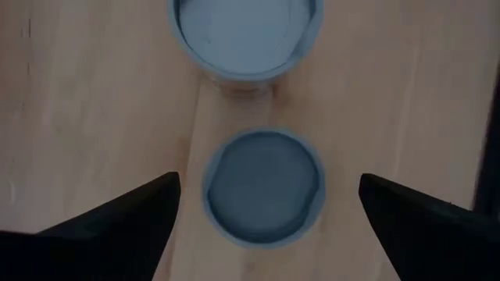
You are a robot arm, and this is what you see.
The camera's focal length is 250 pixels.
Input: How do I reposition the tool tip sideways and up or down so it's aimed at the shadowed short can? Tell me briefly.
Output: Adjust 0.004 metres to the left and 0.018 metres down.
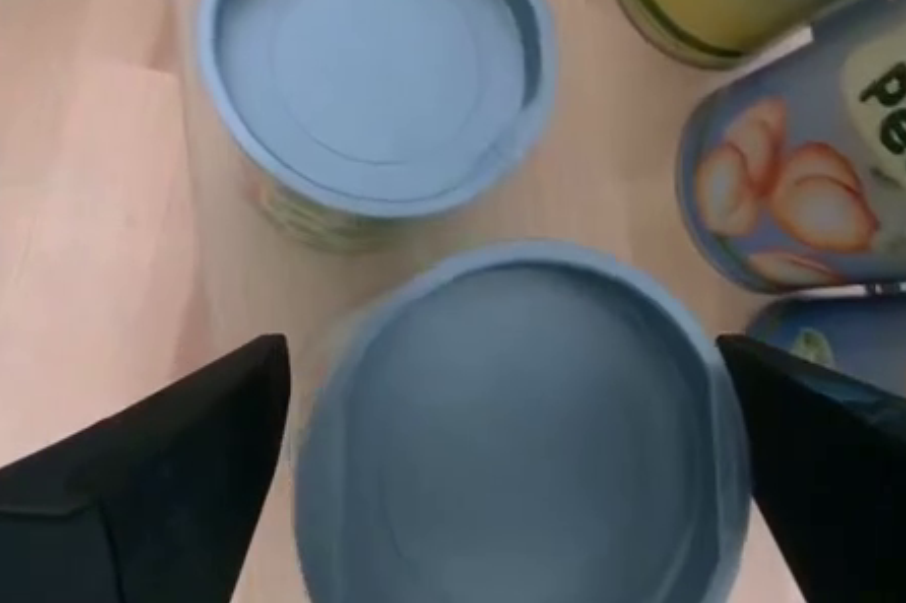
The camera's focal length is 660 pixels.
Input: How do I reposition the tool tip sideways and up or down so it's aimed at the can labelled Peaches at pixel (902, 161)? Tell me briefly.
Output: Adjust 0.079 metres to the right and 0.026 metres up.
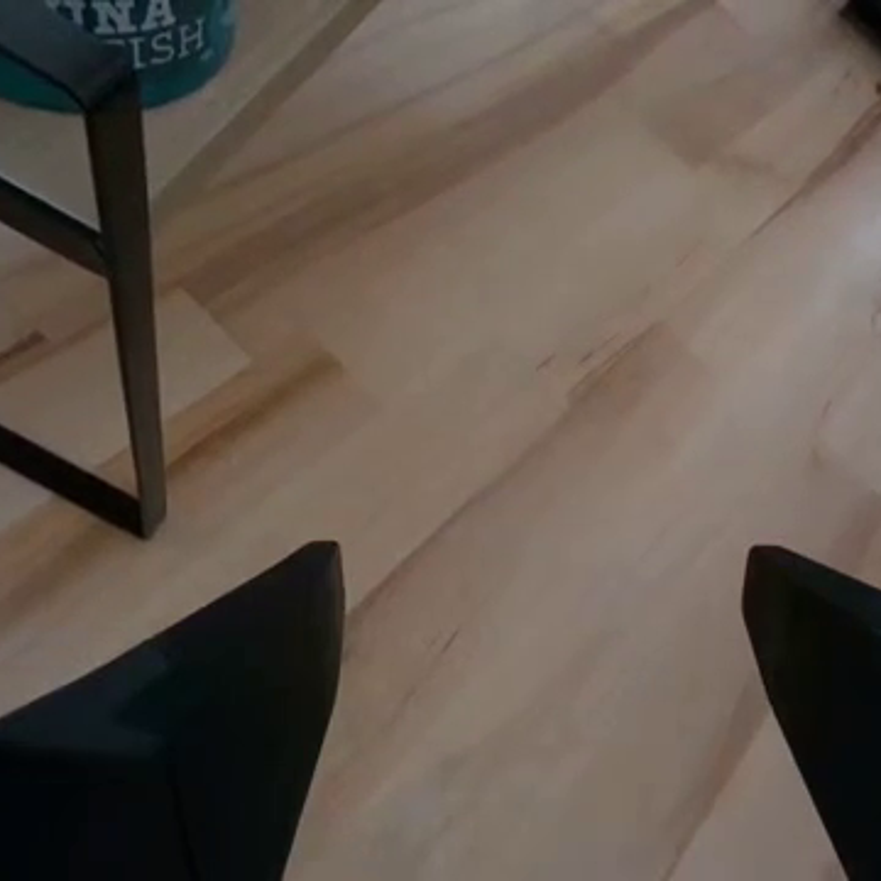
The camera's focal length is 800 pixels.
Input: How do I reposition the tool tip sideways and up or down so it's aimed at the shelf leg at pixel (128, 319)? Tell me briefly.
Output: Adjust 0.081 metres to the left and 0.026 metres up.
